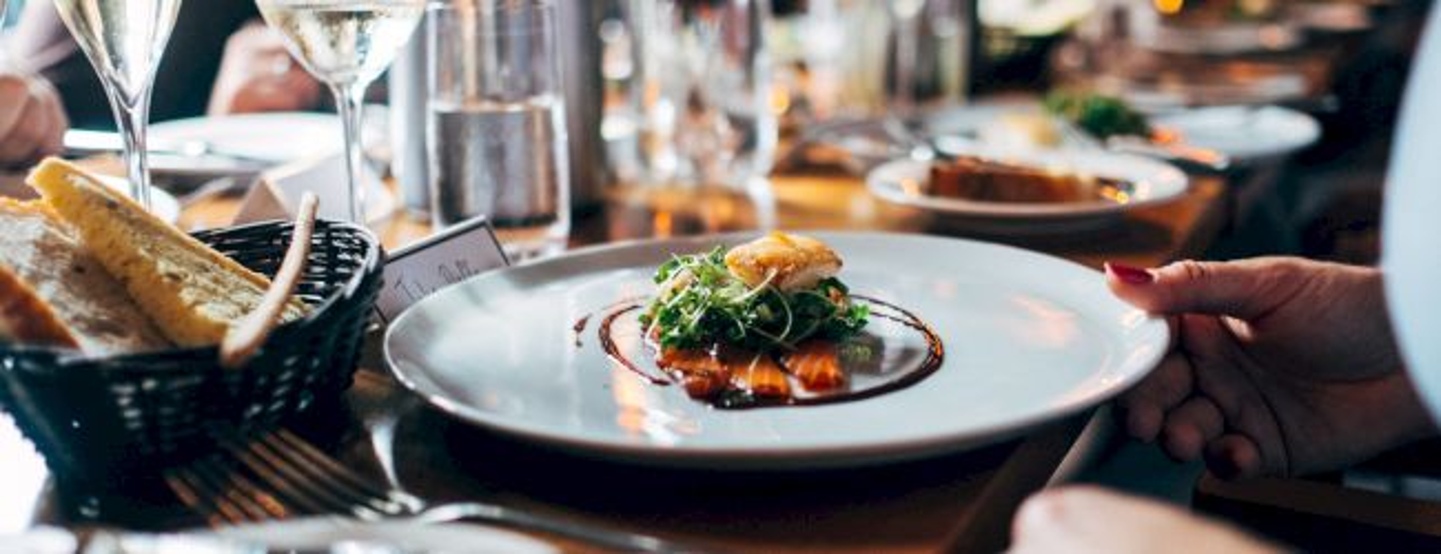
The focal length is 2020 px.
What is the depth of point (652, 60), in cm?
124.2
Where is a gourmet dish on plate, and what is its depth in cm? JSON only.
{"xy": [768, 326], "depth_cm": 75.8}
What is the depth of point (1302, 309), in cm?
81.6
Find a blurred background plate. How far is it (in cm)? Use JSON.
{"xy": [1187, 122], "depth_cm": 137.8}
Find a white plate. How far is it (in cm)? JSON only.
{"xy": [619, 413], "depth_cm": 67.9}
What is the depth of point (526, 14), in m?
0.936
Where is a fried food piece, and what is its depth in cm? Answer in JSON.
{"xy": [783, 262], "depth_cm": 78.4}
